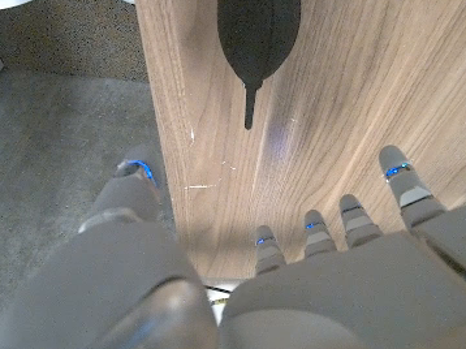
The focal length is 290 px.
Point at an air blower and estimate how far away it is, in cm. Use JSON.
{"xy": [258, 12], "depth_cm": 16.9}
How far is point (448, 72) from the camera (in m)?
0.245
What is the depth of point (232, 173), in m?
0.349
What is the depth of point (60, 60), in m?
1.204
